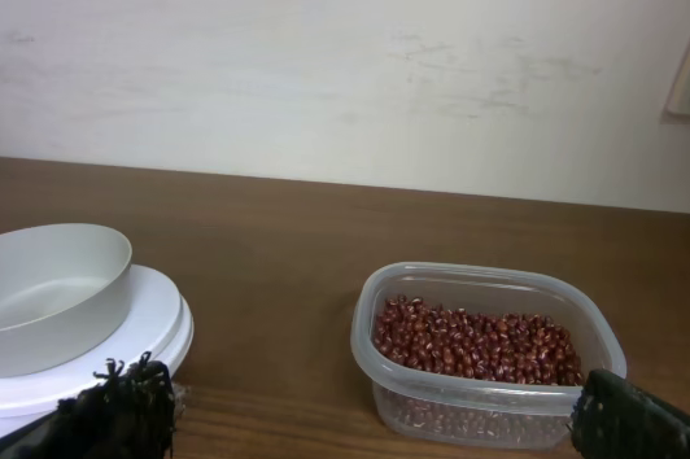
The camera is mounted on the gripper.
I want to know how far the white bowl at <48, 271> is from the camera. around 0.314 metres
How much left-right adjustment before the fingers are lined up with the white bowl at <48, 271>? left 0.251 metres
